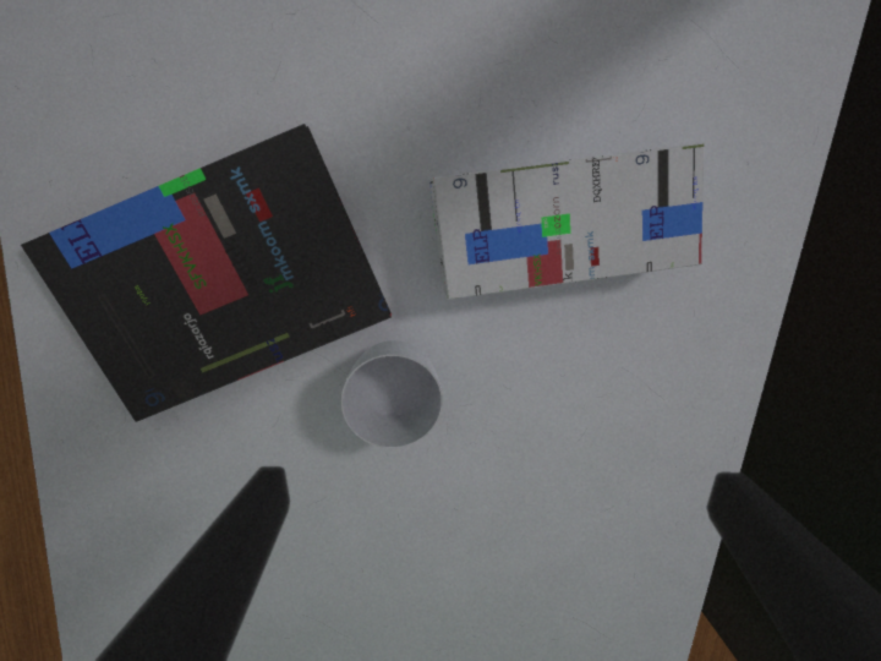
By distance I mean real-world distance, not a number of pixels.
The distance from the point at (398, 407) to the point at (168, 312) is 18.2 cm.
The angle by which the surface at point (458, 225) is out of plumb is 90°.
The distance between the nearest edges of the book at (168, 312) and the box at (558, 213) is 4.4 cm.
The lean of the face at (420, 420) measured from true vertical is 5°.
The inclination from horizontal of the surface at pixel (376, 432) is 87°.
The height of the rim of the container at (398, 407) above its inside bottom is 4.4 cm.
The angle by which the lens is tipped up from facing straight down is 16°.
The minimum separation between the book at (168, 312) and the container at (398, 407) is 1.5 cm.
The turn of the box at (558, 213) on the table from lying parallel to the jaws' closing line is 7°.
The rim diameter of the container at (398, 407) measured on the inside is 6.9 cm.
